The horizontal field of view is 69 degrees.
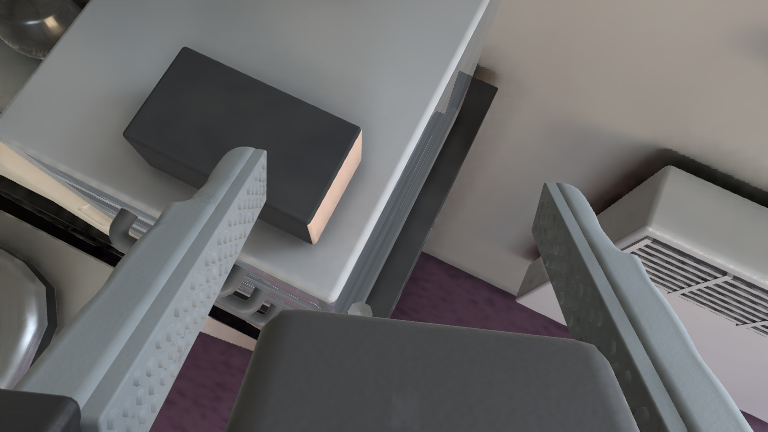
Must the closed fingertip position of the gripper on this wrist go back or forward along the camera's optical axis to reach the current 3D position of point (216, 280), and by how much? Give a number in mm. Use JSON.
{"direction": "back", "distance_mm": 42}

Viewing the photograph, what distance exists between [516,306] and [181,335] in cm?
124.2

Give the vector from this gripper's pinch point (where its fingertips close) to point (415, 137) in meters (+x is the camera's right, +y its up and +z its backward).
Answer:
(0.010, 0.032, -0.114)

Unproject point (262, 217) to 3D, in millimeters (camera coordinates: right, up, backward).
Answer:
(-55, -1, -257)

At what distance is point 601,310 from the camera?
11.4cm

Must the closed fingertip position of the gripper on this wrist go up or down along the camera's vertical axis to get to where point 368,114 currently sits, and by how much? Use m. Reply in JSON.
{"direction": "up", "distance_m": 0.044}

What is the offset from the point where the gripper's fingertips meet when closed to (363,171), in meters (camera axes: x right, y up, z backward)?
(-0.016, 0.014, -0.107)

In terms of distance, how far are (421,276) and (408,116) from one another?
3.382 ft

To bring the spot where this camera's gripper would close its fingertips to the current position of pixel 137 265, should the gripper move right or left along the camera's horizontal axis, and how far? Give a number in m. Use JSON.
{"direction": "left", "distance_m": 0.052}

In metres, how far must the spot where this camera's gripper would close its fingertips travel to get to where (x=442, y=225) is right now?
0.926

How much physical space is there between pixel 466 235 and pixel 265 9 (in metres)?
0.820

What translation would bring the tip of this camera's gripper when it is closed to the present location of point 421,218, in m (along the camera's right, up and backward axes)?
(0.029, -0.010, -0.355)

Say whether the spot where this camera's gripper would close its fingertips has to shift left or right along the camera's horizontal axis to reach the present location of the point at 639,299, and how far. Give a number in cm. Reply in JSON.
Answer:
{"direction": "right", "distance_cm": 4.6}

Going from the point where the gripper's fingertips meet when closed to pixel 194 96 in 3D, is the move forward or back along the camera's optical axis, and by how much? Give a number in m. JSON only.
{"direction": "forward", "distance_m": 0.076}

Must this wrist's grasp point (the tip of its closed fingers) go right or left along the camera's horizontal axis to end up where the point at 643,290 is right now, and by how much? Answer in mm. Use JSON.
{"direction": "right", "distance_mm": 49}

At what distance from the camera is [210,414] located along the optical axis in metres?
1.187

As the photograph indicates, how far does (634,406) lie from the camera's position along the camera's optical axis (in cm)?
9.6

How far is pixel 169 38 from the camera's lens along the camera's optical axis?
292 millimetres

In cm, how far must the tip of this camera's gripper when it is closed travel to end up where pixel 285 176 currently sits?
8.2

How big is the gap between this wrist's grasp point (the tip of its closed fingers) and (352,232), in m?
0.101
